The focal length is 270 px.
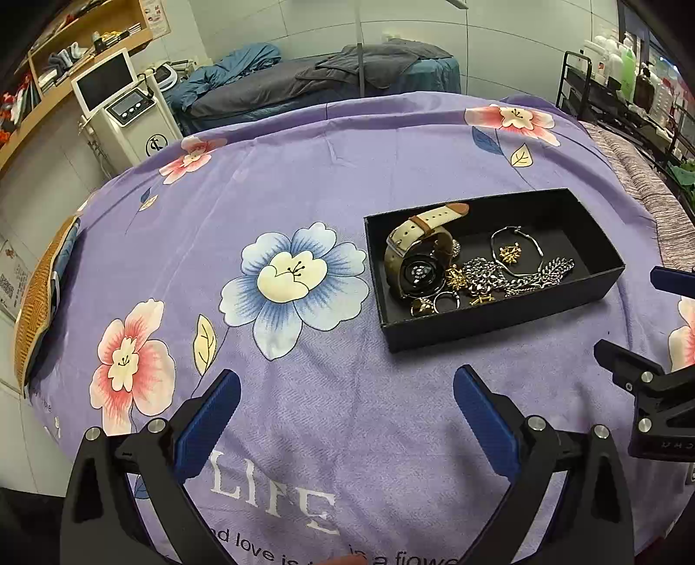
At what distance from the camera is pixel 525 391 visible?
0.135 m

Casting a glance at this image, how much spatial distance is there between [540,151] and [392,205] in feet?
0.729

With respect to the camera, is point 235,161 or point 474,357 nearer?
point 474,357

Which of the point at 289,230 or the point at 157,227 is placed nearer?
the point at 289,230

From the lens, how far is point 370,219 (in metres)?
0.194

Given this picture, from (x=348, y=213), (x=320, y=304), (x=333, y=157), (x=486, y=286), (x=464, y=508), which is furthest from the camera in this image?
(x=333, y=157)

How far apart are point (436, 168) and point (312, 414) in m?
0.279

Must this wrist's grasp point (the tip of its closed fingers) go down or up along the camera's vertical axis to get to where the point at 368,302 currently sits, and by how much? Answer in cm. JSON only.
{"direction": "up", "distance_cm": 2.8}

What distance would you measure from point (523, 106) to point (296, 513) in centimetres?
65.2

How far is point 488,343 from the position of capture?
160mm

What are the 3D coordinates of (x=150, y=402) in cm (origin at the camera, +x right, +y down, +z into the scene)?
(-17.6, 9.8, 17.6)

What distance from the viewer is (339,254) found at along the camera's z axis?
0.233 meters

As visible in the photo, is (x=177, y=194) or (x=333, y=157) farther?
(x=177, y=194)

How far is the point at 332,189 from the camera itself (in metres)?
0.286

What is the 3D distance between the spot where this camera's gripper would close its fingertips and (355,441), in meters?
0.058

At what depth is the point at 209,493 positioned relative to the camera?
13.4cm

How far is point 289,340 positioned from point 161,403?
133mm

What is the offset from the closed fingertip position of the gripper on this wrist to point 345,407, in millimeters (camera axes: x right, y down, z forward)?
(0, 38, 28)

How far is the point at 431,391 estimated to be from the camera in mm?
153

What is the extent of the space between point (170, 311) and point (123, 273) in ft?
0.521

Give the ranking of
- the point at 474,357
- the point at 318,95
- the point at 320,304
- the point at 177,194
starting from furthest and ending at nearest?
the point at 318,95
the point at 177,194
the point at 320,304
the point at 474,357

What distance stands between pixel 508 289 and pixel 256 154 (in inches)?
16.13

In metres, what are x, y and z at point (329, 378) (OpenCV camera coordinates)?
(-0.012, 0.057, 0.172)

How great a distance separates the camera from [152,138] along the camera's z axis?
2.870 feet

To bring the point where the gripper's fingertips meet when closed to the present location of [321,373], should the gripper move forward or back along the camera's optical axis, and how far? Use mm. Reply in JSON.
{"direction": "forward", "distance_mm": 45}

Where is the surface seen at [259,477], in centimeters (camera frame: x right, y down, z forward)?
(-5.7, 12.0, 13.7)

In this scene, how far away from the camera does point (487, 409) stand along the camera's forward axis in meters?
0.080
